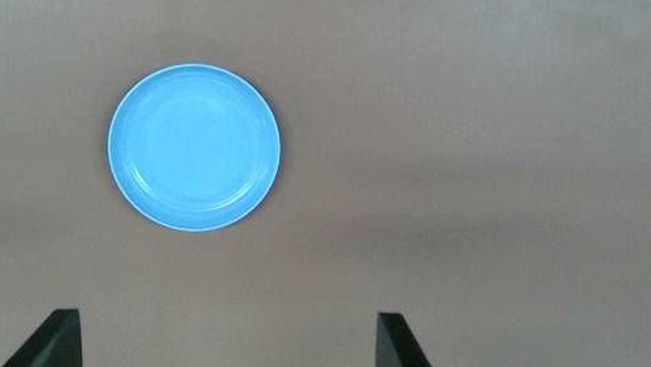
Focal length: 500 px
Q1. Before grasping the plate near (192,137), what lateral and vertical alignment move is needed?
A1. Just 7.2 centimetres to the left and 1.3 centimetres up.

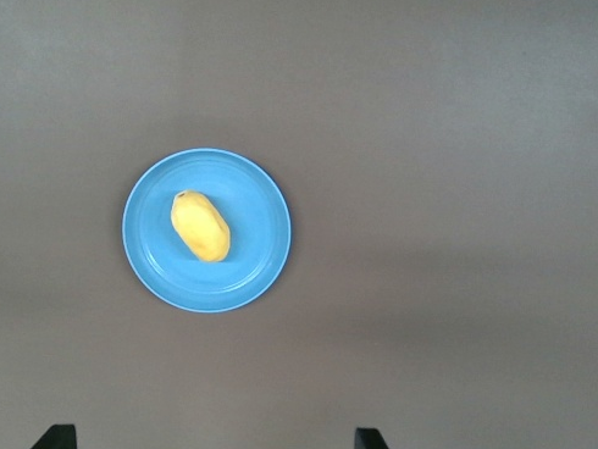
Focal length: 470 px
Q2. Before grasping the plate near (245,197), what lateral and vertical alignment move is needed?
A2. Just 0.9 centimetres to the right and 9.5 centimetres up.

